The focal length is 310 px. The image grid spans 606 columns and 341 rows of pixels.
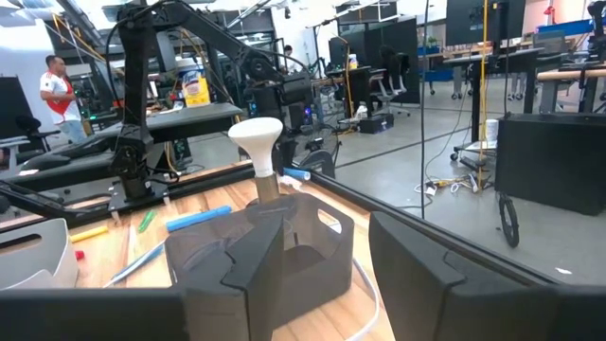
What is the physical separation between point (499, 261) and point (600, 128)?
1.949 m

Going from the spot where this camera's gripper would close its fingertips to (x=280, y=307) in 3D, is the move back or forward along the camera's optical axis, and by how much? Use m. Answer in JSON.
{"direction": "forward", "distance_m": 0.198}

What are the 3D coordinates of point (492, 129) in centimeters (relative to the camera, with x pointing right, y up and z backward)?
(169.9, 38.4, -267.4)

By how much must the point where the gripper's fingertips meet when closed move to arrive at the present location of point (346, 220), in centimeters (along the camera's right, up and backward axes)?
(4.2, -3.5, -23.7)

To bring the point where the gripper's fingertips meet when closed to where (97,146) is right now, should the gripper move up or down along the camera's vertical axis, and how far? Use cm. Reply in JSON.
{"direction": "up", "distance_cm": 11.1}

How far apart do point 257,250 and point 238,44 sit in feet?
2.101

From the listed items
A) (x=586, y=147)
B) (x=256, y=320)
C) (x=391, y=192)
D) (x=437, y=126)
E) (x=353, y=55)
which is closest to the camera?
(x=256, y=320)

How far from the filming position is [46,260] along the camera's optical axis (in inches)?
18.40

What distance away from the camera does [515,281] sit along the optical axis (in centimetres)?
32.2

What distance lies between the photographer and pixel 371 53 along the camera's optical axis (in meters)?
4.639

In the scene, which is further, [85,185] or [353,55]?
[353,55]

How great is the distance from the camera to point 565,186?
1.862 metres

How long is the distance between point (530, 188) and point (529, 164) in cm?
16.5

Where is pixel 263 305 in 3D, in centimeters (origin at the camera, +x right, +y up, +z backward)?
(-0.8, -3.1, -7.1)

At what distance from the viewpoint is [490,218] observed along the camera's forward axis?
2024 mm

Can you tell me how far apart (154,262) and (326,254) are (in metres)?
0.268

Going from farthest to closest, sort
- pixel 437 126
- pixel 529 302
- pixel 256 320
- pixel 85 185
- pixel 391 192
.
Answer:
pixel 437 126 → pixel 391 192 → pixel 85 185 → pixel 256 320 → pixel 529 302

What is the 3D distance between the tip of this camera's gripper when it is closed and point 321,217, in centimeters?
31.6

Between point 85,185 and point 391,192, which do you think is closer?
point 85,185

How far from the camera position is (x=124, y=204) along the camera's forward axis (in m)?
0.677

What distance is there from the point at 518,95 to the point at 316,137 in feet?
11.626

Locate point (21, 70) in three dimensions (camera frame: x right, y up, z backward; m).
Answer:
(-3.584, 1.318, -3.903)

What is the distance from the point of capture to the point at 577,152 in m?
1.759

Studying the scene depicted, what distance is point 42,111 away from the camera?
13.597ft

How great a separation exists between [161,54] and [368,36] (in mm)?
4256

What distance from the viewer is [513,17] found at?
1956 mm

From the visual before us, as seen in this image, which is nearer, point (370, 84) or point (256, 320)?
point (256, 320)
